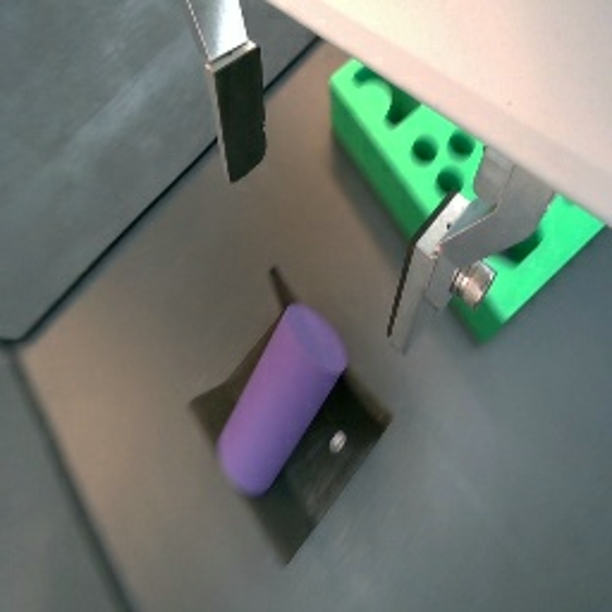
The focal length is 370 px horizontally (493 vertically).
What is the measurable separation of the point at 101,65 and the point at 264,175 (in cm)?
17.4

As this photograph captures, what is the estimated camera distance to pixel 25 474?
0.316 metres

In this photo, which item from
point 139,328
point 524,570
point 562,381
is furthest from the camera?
point 139,328

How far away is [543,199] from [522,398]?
269mm

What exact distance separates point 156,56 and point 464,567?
443 millimetres

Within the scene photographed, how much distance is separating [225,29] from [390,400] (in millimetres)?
254

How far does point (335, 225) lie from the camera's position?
1.217ft

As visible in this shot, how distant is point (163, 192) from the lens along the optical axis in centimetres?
40.4

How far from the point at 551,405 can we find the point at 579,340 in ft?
0.170

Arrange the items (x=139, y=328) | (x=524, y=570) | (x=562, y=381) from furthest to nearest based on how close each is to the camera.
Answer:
1. (x=139, y=328)
2. (x=562, y=381)
3. (x=524, y=570)

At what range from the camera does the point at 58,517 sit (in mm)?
309

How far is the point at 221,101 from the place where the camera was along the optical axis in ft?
0.461

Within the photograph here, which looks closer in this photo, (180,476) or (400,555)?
(400,555)

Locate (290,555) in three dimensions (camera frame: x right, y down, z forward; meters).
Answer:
(-0.006, 0.134, 0.266)

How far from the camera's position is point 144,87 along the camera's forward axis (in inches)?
14.72

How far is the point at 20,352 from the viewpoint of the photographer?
373 mm

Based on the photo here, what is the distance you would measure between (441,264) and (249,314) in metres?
0.264

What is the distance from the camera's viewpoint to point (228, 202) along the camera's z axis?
0.392 meters

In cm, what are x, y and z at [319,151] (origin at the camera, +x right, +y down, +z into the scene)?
(2.1, -12.3, 39.6)

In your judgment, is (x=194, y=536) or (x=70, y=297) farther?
(x=70, y=297)

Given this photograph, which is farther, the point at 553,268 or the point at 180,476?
the point at 180,476

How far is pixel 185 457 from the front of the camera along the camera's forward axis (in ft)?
1.073

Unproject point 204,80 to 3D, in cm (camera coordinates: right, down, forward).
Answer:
(-10.0, -18.0, 39.4)
